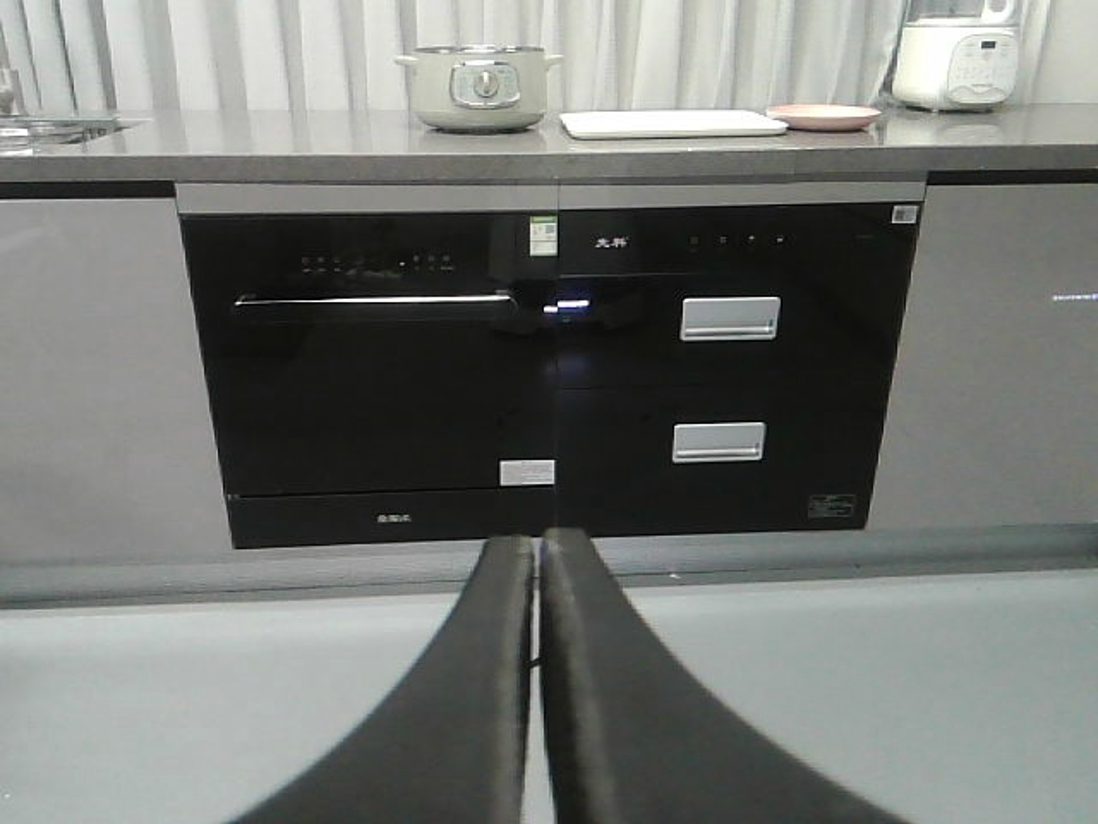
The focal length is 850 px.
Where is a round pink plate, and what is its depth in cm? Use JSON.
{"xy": [822, 117], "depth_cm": 145.6}
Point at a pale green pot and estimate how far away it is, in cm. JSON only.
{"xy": [481, 81], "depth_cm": 142.4}
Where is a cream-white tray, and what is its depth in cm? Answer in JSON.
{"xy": [673, 124], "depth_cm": 152.2}
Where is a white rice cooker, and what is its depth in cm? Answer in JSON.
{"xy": [954, 60], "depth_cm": 167.4}
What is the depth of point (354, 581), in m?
1.616
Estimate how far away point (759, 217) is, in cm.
136.4
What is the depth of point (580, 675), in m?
0.081
